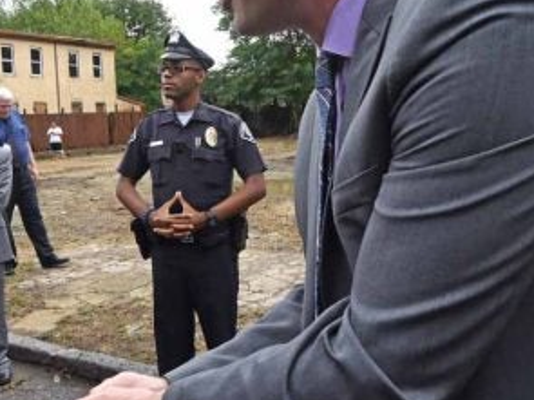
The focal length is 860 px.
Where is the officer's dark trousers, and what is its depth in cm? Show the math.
Position in the image: (192, 295)
Edge pixels: (165, 373), (205, 247)
Size in the image = √((205 - 165)² + (373 - 247)²) = 132 px
True size ≈ 67.9 cm
Depth = focal length × true size / size in the image = 860 × 67.9 / 132 = 442.4 cm
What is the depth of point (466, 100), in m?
1.542
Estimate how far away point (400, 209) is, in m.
1.569
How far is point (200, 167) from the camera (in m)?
4.476
